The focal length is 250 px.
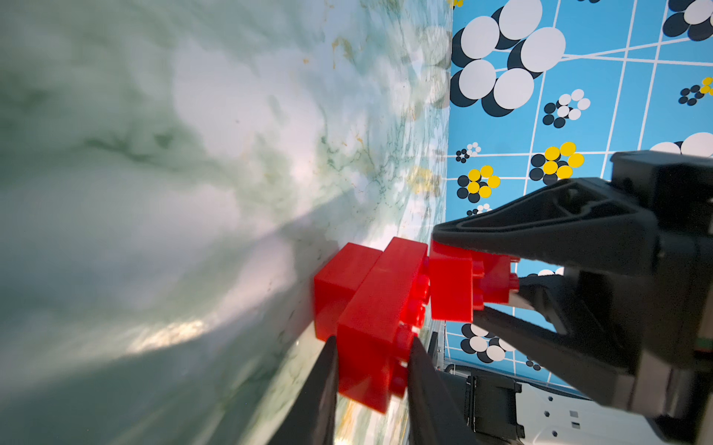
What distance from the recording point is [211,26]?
0.06m

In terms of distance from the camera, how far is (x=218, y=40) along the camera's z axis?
62mm

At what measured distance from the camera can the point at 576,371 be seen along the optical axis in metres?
0.10

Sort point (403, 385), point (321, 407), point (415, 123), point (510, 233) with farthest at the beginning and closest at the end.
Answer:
point (415, 123) > point (510, 233) > point (403, 385) > point (321, 407)

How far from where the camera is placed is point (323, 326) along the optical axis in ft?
0.36

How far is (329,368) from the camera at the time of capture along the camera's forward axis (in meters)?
0.08

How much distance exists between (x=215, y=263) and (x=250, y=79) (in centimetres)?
4.9

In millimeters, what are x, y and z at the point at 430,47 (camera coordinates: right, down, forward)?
(77, -188, 310)

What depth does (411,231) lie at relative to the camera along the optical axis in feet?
0.92

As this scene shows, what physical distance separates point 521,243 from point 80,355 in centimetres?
13.0

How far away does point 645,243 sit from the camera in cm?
8.3

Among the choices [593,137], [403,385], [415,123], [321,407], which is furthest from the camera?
[593,137]

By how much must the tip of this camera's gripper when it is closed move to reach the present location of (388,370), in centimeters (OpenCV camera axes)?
(0.6, -0.2, -1.5)

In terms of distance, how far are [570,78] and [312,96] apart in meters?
0.64

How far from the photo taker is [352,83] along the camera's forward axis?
12.9 cm

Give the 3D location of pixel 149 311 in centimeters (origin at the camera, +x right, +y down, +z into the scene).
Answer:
(-4.6, 2.0, 5.2)

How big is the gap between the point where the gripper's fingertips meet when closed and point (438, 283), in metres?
0.04

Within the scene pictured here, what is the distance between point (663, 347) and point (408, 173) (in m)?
0.19

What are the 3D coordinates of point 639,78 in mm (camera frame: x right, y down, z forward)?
(516, -233, 473)

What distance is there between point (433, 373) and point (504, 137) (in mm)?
616

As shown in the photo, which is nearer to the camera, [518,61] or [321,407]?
[321,407]

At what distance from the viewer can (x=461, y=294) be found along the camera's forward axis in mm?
118

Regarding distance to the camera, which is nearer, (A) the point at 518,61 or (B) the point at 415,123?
(B) the point at 415,123

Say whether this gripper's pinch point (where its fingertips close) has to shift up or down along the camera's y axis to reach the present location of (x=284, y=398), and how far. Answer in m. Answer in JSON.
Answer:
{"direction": "down", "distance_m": 0.017}

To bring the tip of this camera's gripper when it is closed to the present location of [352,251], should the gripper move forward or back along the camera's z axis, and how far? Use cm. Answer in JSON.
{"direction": "forward", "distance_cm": 3.0}

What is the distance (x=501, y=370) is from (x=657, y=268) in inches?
32.72

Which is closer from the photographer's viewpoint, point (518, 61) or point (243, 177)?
point (243, 177)
